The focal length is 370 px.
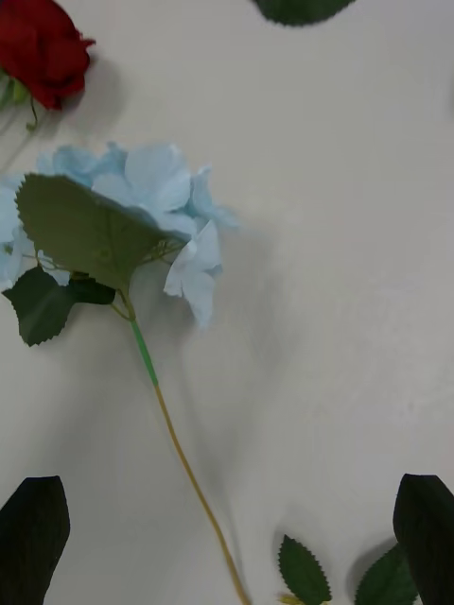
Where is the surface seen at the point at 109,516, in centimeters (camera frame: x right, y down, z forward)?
(-8.0, 15.2, 26.2)

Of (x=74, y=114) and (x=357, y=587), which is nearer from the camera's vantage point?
(x=357, y=587)

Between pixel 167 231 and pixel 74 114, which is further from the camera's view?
pixel 74 114

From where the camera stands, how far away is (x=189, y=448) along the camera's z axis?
25.8cm

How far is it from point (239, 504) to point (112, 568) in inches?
4.06

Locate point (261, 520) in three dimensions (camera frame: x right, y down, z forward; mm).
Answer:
(26, 143, 243)

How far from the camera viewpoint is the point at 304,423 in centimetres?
24.6

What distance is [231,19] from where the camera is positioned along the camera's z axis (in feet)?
0.965

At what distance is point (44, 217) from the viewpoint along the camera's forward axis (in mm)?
177

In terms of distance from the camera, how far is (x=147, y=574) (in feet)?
0.829

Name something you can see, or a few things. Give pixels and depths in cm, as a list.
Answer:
- red flower [42, 42]: 25.7 cm

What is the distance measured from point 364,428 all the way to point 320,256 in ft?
0.386

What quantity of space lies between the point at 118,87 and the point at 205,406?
0.266m

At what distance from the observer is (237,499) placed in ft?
0.813

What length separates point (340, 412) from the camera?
24.3cm

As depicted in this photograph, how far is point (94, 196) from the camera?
164 millimetres

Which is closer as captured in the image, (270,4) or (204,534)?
(204,534)

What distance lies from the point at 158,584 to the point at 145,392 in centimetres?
12.9
